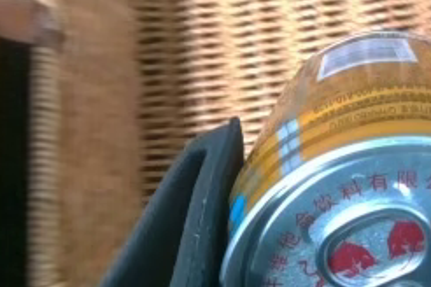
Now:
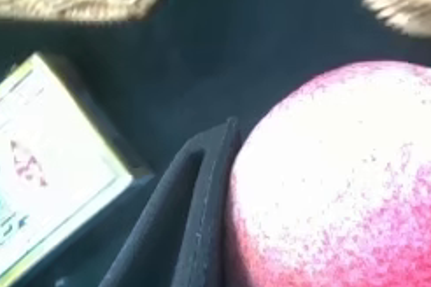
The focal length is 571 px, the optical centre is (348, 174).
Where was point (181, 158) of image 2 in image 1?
on the gripper
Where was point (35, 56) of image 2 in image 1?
out of view
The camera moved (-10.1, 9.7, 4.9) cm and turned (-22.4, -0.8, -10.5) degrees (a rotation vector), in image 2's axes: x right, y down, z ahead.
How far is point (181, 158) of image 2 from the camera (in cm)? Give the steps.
Match in image 1: it moves with the camera, so can't triangulate
Depth by eye ≈ 11.6 cm
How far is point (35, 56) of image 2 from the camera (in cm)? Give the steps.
Match in image 1: out of view, so can't triangulate
Depth by eye ≈ 21.2 cm
